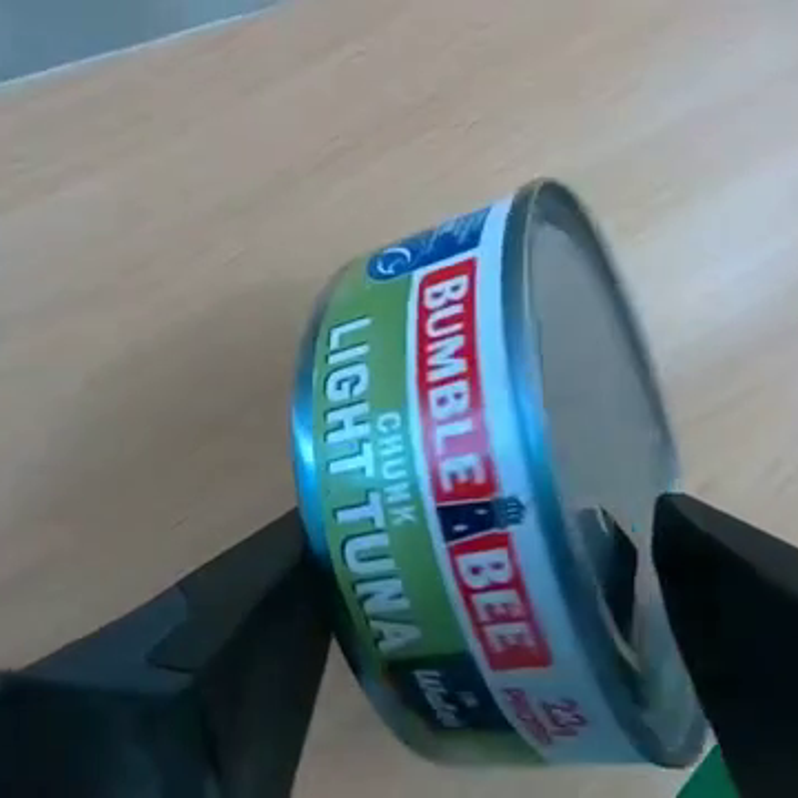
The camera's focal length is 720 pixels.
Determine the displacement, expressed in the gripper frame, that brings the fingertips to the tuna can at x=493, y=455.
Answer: 4 millimetres to the left; 23 millimetres up; 25 millimetres back.
